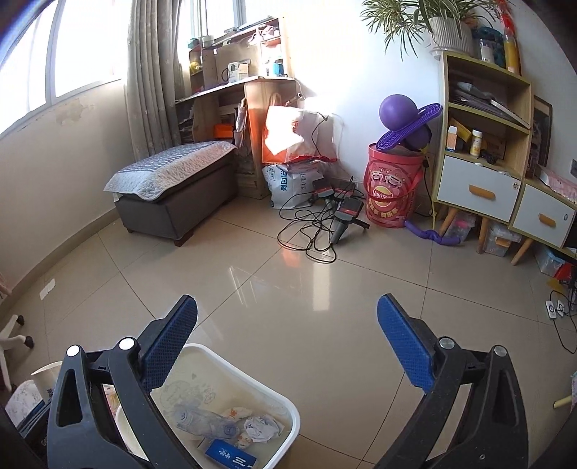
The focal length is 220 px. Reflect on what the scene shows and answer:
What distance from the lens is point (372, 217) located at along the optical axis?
983 mm

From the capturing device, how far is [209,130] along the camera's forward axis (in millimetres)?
1451

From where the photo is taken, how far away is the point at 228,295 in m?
0.712

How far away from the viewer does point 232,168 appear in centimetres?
121.8

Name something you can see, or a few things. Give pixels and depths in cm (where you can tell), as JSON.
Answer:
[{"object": "red snack bucket", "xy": [391, 187], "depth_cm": 84.1}, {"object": "wooden cabinet", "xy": [483, 151]}, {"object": "crumpled paper ball", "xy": [261, 427]}, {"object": "crushed clear bottle", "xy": [202, 422]}, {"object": "blue packet", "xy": [230, 456]}]

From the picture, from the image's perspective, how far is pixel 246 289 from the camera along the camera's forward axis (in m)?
0.728

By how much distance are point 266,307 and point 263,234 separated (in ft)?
1.317

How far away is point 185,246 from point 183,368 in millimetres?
760

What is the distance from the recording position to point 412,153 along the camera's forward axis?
0.760 metres

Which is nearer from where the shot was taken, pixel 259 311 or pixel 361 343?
pixel 361 343

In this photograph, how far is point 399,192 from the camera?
0.831m

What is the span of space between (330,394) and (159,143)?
5.405 ft

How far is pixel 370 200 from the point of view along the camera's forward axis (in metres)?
0.961

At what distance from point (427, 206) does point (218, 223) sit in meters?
1.080

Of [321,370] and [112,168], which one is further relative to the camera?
[112,168]

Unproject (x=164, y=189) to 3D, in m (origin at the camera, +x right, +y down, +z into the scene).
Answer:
(-0.500, -0.189, 0.787)

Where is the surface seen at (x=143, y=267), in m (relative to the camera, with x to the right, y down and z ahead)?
(-0.661, 0.145, 0.849)

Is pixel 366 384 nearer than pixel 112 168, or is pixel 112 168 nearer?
pixel 366 384
